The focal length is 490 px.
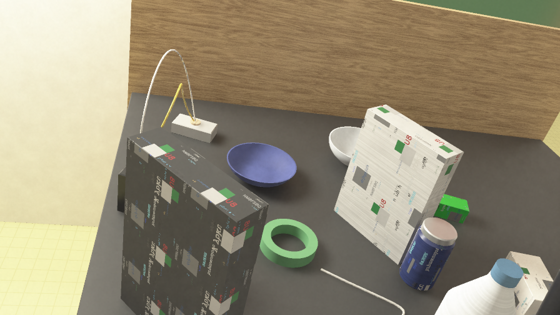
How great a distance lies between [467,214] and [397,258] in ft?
0.860

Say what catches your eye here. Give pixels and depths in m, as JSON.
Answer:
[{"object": "jar", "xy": [428, 253], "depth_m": 0.881}, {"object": "bowl", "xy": [261, 164], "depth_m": 1.179}, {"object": "box", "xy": [185, 231], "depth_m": 0.596}]

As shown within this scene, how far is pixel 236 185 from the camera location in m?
0.579

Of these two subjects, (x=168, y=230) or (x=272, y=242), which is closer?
(x=168, y=230)

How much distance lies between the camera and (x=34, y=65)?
5.586 feet

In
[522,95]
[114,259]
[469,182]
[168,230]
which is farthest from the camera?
[522,95]

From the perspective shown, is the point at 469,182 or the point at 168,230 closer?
the point at 168,230

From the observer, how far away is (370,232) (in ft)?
3.340

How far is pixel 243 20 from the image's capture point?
1292 millimetres

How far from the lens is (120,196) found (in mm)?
927

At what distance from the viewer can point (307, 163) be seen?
1.234 metres

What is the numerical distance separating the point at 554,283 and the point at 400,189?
0.342 meters

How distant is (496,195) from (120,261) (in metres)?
0.963

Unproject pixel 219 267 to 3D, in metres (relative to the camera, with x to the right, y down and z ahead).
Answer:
(-0.071, 0.129, 0.572)

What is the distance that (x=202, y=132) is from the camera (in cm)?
120.5

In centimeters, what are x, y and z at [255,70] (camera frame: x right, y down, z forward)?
(-7.0, -24.4, 137.7)

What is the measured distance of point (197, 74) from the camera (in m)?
1.359

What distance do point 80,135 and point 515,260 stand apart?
5.131 ft
